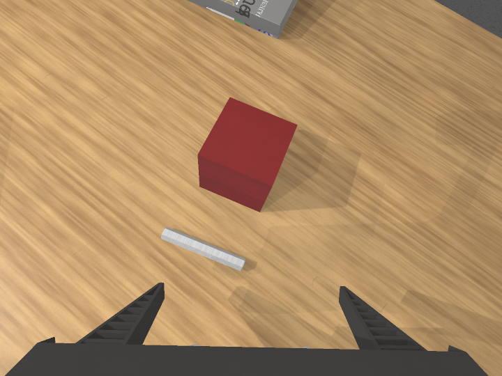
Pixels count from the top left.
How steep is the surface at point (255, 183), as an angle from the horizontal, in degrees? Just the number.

89

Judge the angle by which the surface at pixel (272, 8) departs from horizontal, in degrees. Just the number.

12

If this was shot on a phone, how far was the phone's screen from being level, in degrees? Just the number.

24

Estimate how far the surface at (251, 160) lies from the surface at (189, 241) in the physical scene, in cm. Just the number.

6.6

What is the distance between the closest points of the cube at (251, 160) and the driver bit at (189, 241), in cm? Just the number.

3.5

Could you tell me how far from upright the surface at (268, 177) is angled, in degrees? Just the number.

90

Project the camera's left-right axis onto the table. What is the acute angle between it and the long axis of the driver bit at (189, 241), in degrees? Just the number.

21

